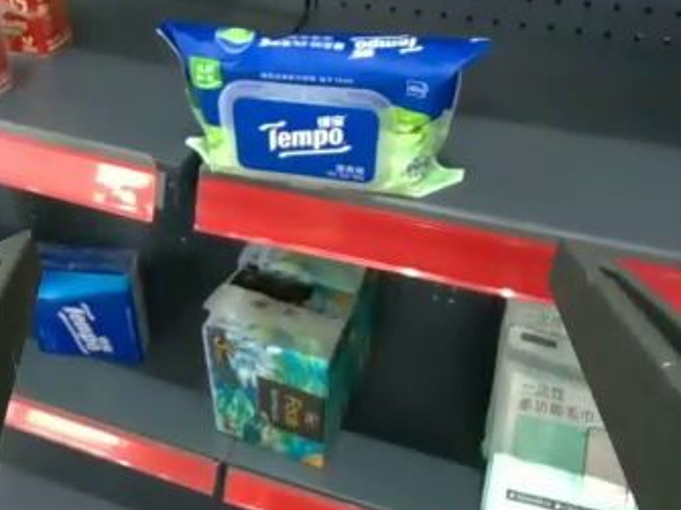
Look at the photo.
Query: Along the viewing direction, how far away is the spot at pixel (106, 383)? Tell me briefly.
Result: Somewhere near 77.5 centimetres.
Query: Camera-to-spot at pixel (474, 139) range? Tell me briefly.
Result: Approximately 53.2 centimetres.
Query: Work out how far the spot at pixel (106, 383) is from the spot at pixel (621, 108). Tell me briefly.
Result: I get 60.3 centimetres.
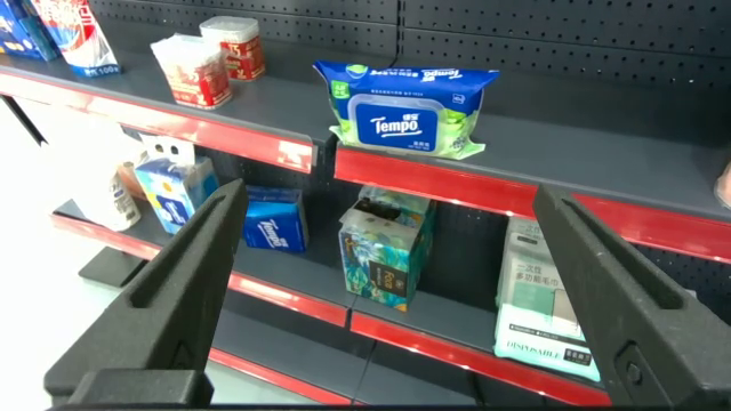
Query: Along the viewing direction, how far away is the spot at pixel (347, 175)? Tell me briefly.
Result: Somewhere near 48.4 centimetres.
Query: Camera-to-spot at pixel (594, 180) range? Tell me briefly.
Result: Approximately 42.3 centimetres.
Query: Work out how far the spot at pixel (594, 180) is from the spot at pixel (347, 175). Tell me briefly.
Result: I get 28.6 centimetres.
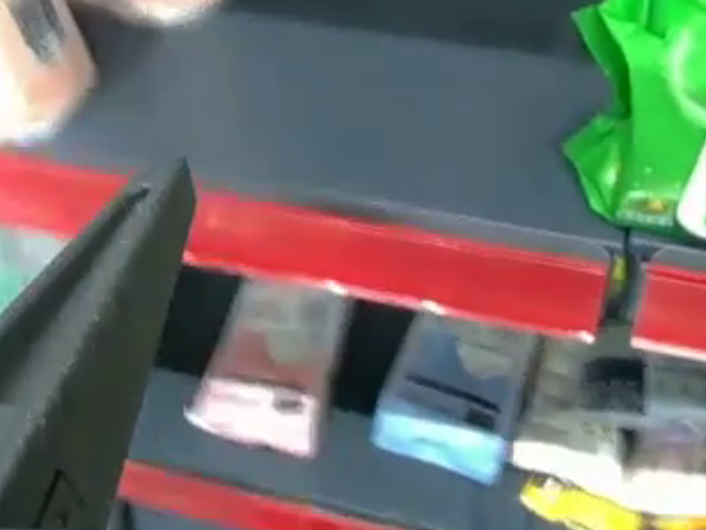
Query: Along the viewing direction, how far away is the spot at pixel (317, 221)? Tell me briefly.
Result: Somewhere near 34.4 centimetres.
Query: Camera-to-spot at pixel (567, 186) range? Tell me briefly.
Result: Approximately 33.9 centimetres.
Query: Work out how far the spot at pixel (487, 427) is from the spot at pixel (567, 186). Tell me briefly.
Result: I get 36.3 centimetres.
